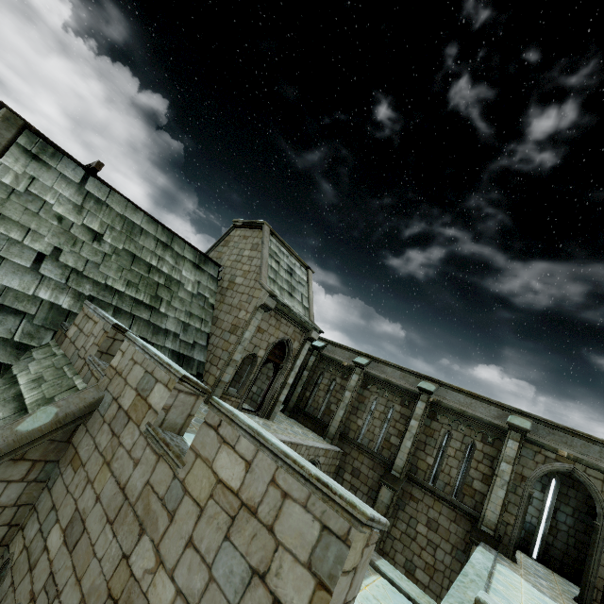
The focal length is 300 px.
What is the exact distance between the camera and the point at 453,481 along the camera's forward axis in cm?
1287

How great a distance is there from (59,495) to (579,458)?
611 inches

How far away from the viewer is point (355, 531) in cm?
251

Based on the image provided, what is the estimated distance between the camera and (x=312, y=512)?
2.76m

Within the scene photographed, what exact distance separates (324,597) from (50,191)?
38.9ft

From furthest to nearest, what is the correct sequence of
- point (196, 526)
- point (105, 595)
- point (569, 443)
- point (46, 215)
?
point (569, 443) > point (46, 215) > point (105, 595) > point (196, 526)

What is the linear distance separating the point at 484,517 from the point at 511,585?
11.7ft

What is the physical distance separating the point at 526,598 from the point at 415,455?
20.4 feet

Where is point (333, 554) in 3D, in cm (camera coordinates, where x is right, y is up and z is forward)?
(26, -211, 252)

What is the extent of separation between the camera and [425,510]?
1291 centimetres

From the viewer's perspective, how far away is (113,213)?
1084 centimetres

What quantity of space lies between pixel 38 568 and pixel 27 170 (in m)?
9.84

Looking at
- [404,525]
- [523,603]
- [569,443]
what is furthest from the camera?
[404,525]

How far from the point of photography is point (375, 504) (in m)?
13.4

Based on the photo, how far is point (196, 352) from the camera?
12258 mm

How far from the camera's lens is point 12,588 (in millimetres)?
4512

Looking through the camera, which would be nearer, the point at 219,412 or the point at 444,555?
the point at 219,412

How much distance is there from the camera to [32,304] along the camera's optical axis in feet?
26.3

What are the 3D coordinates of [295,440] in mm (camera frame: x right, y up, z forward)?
(-261, -5873, 12828)

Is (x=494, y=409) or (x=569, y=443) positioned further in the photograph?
(x=494, y=409)

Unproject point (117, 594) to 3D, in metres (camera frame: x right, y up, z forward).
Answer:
(-2.13, -3.37, 3.48)

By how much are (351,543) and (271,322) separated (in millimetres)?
10870

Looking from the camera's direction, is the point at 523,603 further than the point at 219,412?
Yes
